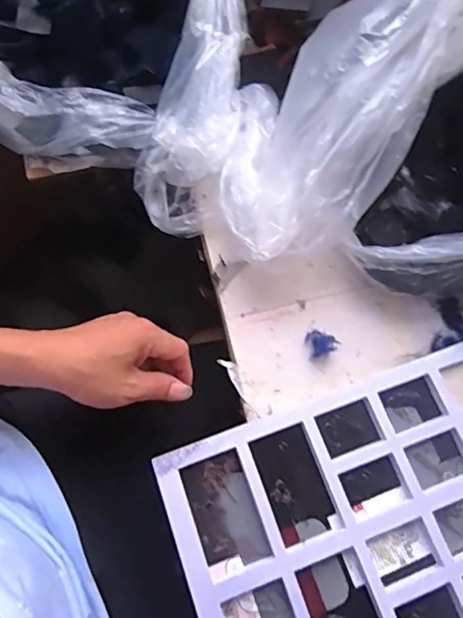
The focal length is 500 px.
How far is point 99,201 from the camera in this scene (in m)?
1.07

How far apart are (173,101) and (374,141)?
0.692 feet

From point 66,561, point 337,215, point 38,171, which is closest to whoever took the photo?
point 66,561

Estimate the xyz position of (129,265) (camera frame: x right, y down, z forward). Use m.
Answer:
(-0.235, -0.103, 1.139)

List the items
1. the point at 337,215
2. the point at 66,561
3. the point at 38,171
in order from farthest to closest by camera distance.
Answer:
the point at 38,171 > the point at 337,215 > the point at 66,561

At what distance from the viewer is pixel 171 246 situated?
1.13 meters

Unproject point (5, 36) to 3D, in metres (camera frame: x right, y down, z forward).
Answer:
(-0.262, -0.314, 0.526)

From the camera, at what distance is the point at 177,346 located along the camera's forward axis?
458 millimetres

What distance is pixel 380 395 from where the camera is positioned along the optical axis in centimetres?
50.6

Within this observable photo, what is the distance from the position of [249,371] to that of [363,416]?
0.393 ft

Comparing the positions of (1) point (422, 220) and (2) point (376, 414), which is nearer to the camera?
(2) point (376, 414)

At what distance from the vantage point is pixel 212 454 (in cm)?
46.9

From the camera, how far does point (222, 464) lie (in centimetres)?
48.0

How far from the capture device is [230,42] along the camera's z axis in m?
0.49

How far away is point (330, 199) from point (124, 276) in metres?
0.73

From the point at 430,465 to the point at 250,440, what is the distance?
0.542ft

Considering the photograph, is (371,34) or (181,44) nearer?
(371,34)

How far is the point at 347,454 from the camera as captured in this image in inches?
19.52

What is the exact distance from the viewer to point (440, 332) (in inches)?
22.61

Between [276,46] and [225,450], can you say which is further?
[276,46]

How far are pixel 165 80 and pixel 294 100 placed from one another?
149 mm

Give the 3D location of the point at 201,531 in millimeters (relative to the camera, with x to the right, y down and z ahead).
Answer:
(-28, 188, 467)

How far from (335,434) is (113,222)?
76.1 centimetres
